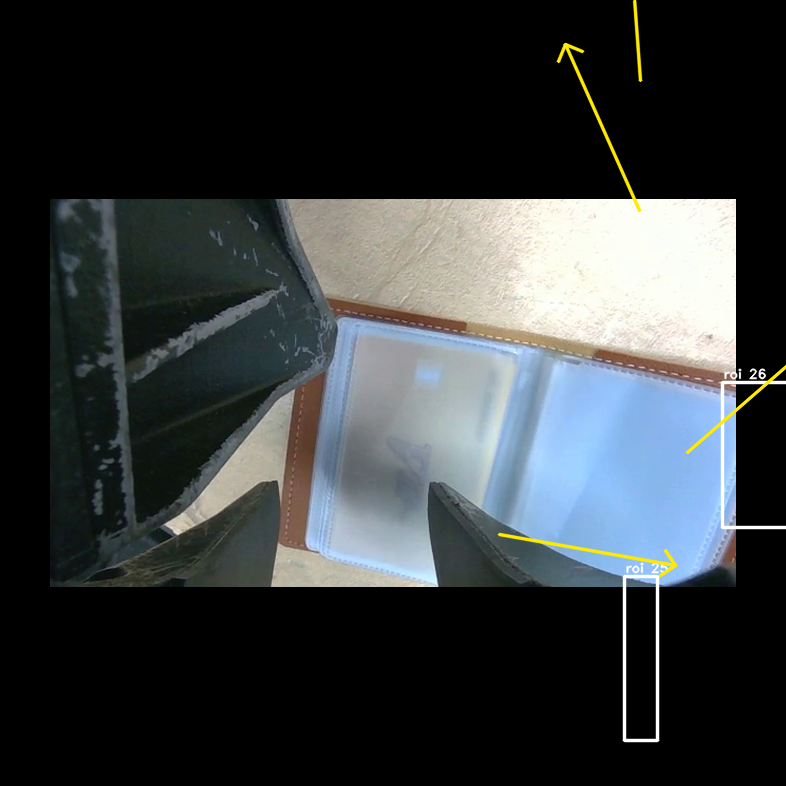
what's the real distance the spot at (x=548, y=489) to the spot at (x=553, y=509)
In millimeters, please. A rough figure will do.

7

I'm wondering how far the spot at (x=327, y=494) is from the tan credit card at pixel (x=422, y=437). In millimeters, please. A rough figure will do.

44

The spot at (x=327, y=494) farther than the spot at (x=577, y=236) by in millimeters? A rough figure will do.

23

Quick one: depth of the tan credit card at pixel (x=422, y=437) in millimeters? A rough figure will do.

168

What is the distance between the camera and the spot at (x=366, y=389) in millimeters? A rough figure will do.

167

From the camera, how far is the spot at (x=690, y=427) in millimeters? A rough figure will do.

152

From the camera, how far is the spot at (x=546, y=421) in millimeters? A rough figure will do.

158

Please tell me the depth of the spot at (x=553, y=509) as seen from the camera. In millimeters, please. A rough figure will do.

161

